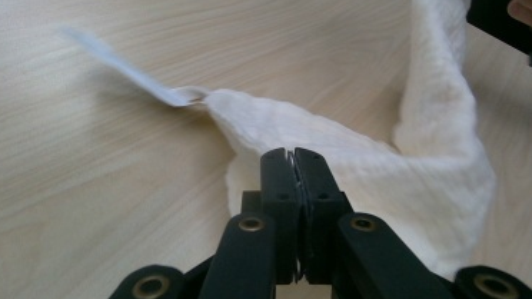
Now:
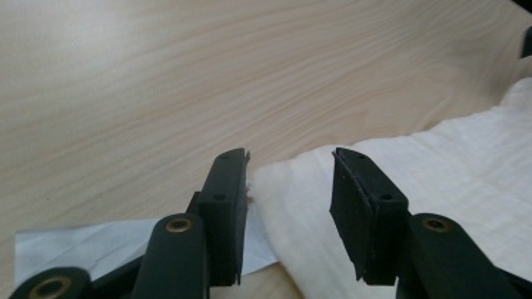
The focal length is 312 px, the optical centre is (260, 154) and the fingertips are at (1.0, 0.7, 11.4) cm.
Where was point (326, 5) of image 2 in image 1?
[240, 6]
